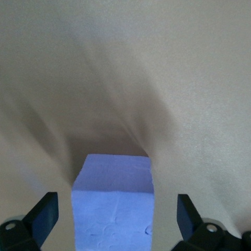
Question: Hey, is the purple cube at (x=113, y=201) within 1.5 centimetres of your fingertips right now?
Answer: No

